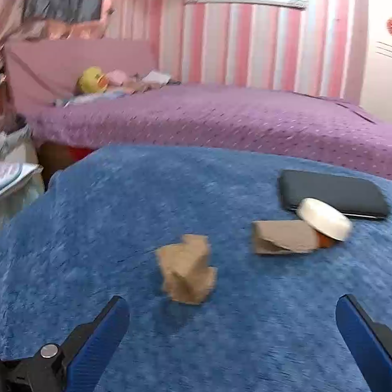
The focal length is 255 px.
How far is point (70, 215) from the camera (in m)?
0.254
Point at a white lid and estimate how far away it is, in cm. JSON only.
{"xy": [324, 219], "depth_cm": 24.2}
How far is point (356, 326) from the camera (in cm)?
8.7
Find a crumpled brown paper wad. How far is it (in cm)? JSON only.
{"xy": [187, 268], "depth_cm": 16.5}
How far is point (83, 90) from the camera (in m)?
1.385
